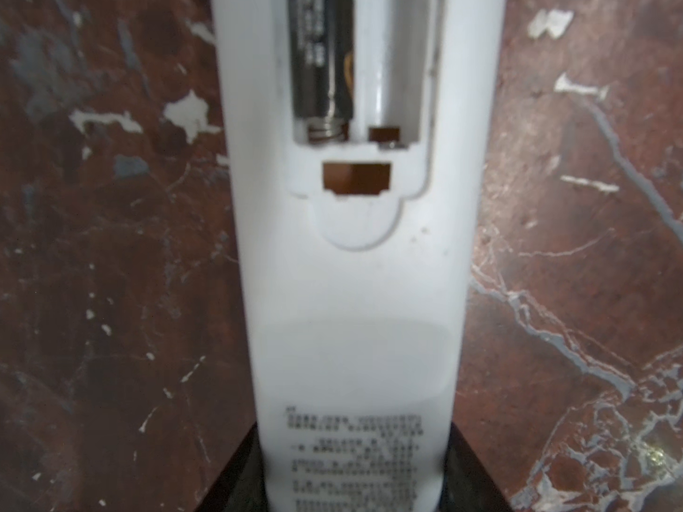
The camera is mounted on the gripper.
Query: Based on this photo, what's the distance between the surface at [522, 240] and the surface at [183, 448] in cm? Tell me briefly.
Result: Just about 13.3 cm.
Query: distance from camera to the surface at [164, 219] in cm? Tell me briefly.
Result: Roughly 8.6 cm from the viewpoint.
Query: Between the surface at [636, 294] and the surface at [164, 219], what's the distance in cm? Tell me briefly.
Result: Roughly 13.3 cm in a straight line.
Query: Would you say the surface at [183, 448] sits under 30 cm away from the camera? Reply YES or NO.
Result: YES
